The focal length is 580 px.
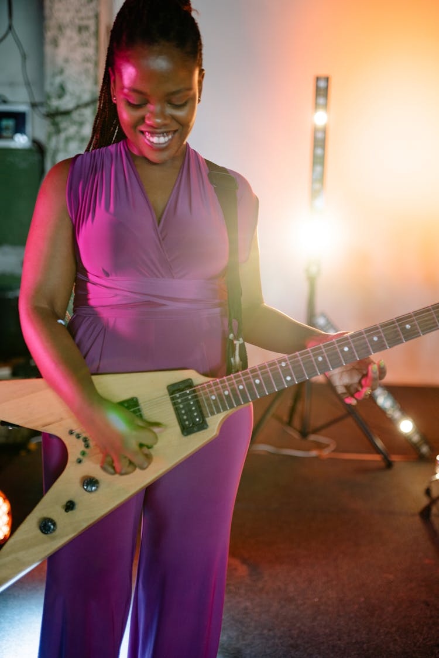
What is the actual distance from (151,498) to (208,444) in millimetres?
174

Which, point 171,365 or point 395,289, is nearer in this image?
point 171,365

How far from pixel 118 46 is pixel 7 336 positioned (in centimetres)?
393

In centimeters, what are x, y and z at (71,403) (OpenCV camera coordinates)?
(-31, 15, 119)

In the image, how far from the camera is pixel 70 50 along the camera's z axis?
4.68 m

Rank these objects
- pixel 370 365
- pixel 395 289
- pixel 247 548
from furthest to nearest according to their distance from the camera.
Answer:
pixel 395 289 > pixel 247 548 > pixel 370 365

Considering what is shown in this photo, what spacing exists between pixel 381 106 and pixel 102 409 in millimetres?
5565

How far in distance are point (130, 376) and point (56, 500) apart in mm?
307

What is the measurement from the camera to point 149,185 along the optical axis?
132 centimetres

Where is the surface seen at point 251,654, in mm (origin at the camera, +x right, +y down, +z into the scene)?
(115, 1168, 2084)

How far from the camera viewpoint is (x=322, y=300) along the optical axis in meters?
6.27

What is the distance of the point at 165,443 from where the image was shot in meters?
1.27

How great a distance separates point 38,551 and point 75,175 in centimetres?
81

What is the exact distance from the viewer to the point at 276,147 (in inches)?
235

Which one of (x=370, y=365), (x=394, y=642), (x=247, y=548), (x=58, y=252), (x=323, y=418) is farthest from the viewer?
(x=323, y=418)

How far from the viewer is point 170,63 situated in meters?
1.17

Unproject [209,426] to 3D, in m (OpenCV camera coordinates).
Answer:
(-0.02, 0.22, 1.30)

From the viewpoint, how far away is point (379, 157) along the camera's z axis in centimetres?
594

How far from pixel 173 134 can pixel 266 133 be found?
4.99m

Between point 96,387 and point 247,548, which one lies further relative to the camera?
point 247,548

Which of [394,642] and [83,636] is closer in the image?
[83,636]

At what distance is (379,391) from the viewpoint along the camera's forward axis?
3904mm

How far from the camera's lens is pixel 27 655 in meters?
2.05
